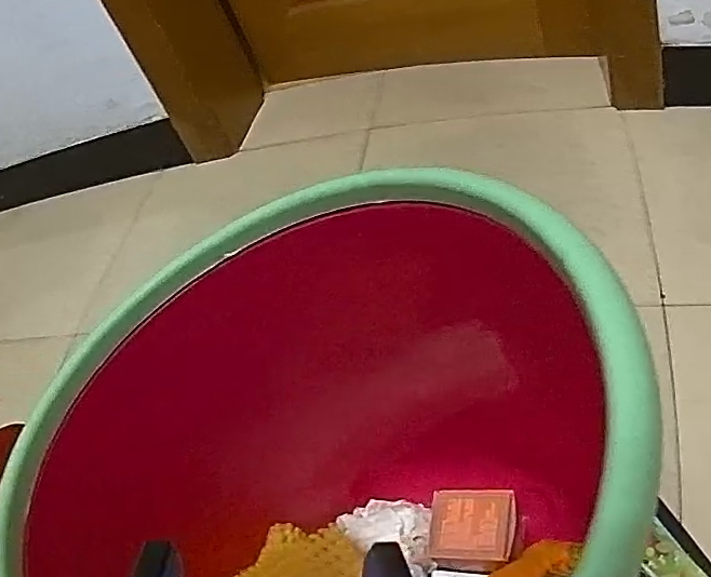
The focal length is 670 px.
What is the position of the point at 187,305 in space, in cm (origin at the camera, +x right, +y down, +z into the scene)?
(-7.8, 0.7, 30.5)

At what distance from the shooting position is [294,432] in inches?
14.42

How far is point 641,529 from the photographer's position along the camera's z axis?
0.477 ft

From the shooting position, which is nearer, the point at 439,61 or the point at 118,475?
the point at 118,475

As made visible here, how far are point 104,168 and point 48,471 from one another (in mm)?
1381

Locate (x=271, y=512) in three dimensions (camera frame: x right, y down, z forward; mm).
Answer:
(-49, 134, 382)

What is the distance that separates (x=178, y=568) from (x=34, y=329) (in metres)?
1.294

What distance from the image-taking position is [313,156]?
1317mm

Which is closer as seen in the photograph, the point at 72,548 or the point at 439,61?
the point at 72,548

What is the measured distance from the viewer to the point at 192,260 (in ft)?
0.984

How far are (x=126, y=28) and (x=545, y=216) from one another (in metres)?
1.213

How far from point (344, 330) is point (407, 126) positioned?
1028mm

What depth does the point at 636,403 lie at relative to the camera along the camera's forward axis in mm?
159

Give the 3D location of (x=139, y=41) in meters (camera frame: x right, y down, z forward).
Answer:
(-0.411, -0.506, 1.216)

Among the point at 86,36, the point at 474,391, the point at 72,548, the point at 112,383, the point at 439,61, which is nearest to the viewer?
the point at 72,548

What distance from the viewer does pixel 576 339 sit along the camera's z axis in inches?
8.80

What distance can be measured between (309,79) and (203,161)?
0.330m

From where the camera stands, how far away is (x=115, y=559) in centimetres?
27.3

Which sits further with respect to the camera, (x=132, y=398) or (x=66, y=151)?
(x=66, y=151)

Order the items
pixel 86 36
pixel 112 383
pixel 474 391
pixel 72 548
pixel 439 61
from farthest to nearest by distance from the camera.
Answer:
pixel 439 61 → pixel 86 36 → pixel 474 391 → pixel 112 383 → pixel 72 548

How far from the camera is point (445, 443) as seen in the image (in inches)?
15.36

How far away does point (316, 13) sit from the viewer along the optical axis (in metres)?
1.393

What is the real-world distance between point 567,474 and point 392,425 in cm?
10.6
